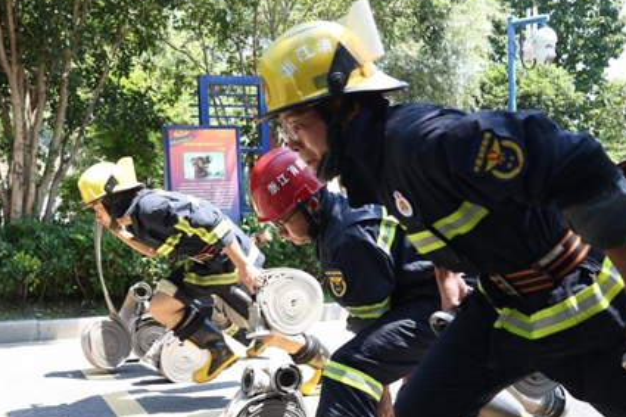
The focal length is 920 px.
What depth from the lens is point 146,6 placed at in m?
12.8

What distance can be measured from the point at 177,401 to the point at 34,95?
7.24 metres

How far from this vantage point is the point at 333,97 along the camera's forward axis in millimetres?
2810

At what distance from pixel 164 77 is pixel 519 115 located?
56.7 feet

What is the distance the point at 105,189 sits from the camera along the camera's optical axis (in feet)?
20.8

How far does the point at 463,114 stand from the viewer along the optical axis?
2.55m

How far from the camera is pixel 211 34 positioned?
57.8 ft

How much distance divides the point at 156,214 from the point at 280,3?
14.0 m

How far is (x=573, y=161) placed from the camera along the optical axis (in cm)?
234

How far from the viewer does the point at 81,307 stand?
10.8 m

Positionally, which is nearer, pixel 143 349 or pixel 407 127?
pixel 407 127

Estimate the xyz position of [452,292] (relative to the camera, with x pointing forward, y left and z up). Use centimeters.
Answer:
(361, -55, -33)

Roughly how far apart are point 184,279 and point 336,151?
387 centimetres

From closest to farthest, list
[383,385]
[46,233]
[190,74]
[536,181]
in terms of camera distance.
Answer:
[536,181] < [383,385] < [46,233] < [190,74]

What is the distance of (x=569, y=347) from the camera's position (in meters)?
2.65

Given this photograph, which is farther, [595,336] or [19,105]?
[19,105]

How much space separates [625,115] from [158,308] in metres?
32.2

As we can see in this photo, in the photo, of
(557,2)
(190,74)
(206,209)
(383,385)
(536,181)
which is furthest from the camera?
(557,2)

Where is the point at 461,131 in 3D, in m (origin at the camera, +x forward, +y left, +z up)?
(2.40, -0.38, 0.19)

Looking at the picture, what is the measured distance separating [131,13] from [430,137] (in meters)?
11.2

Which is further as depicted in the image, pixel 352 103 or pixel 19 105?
pixel 19 105

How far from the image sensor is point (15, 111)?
12.0m

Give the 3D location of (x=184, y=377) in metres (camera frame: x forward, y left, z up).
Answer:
(6.87, 0.97, -1.28)
